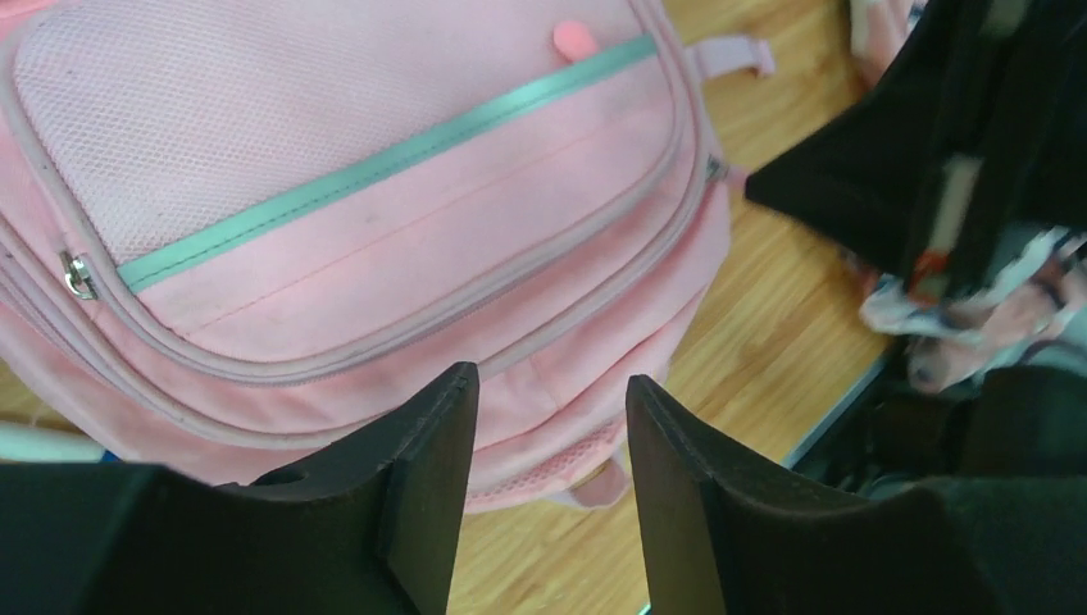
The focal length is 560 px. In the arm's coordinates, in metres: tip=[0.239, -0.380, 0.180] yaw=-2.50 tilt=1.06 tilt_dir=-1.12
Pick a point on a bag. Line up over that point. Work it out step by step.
Bag: pixel (345, 195)
Going straight down, the gripper lands at: (490, 386)
Gap right in the picture ≈ -0.059 m
Gap up in the picture ≈ 0.064 m
Picture right, in the arm's axes = (cos(yaw), sin(yaw)) = (cos(-2.50), sin(-2.50)) = (-0.801, -0.598)
Picture up, in the arm's axes = (-sin(yaw), cos(yaw)) = (0.598, -0.801)
Move = gap right · picture right + gap up · picture up = -0.059 · (-0.801, -0.598) + 0.064 · (0.598, -0.801) = (0.086, -0.016) m
Target = tip + move = (0.239, -0.380) + (0.086, -0.016) = (0.325, -0.396) m
Distance to move = √(0.086² + (-0.016)²) = 0.087 m
Lined up before moving (within 0.02 m)? 0.087 ≥ 0.02, so no
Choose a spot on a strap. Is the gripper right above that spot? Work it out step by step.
Strap: pixel (726, 54)
Going straight down, the gripper lands at: (490, 386)
Gap right in the picture ≈ 0.178 m
Gap up in the picture ≈ 0.237 m
Picture right, in the arm's axes = (cos(yaw), sin(yaw)) = (cos(-2.50), sin(-2.50)) = (-0.801, -0.598)
Picture up, in the arm's axes = (-sin(yaw), cos(yaw)) = (0.598, -0.801)
Move = gap right · picture right + gap up · picture up = 0.178 · (-0.801, -0.598) + 0.237 · (0.598, -0.801) = (-0.001, -0.296) m
Target = tip + move = (0.239, -0.380) + (-0.001, -0.296) = (0.238, -0.676) m
Distance to move = √((-0.001)² + (-0.296)²) = 0.296 m
Lined up (within 0.02 m)? 0.296 ≥ 0.02, so no
